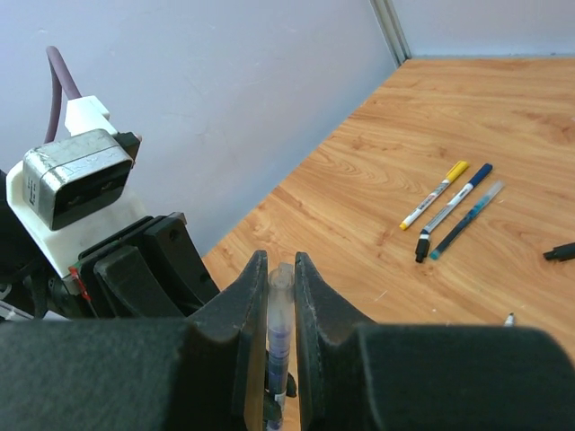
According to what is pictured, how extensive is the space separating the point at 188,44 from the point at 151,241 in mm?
583

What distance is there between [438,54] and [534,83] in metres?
0.281

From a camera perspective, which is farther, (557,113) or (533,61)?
(533,61)

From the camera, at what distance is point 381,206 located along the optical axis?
566 millimetres

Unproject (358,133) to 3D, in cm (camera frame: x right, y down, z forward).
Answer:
(15.5, -17.0, 74.3)

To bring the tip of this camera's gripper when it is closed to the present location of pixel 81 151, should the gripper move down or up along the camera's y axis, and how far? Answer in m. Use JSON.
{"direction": "up", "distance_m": 0.048}

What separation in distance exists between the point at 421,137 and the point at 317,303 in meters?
0.603

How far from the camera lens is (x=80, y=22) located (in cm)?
56.9

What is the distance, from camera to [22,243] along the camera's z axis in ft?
0.685

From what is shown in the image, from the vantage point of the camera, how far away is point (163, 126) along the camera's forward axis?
0.686 m

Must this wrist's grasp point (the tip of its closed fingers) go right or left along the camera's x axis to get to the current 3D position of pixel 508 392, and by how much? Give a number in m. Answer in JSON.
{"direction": "right", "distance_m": 0.026}

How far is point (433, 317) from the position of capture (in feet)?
1.333

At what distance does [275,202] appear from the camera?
0.744 meters

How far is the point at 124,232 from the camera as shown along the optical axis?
0.194 metres

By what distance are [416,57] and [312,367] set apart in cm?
94.0

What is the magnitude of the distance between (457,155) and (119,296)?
0.535 meters

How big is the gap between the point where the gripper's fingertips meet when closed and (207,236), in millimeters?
691

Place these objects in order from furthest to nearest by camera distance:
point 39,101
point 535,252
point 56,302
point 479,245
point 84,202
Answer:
point 39,101 → point 479,245 → point 535,252 → point 56,302 → point 84,202

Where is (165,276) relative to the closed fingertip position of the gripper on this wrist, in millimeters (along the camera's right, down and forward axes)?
(-60, 16, 45)

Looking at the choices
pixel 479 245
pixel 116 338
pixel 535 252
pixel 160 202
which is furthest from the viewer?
pixel 160 202

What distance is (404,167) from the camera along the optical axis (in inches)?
23.49

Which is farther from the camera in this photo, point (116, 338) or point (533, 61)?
point (533, 61)

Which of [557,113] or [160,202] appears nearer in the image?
[557,113]

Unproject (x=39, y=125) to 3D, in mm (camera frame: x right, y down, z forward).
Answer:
(-420, -150, 590)

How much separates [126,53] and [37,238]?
1.805 feet

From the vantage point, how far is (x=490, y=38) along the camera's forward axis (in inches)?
26.10

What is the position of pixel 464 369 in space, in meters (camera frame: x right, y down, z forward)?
(0.016, 0.014, 0.031)
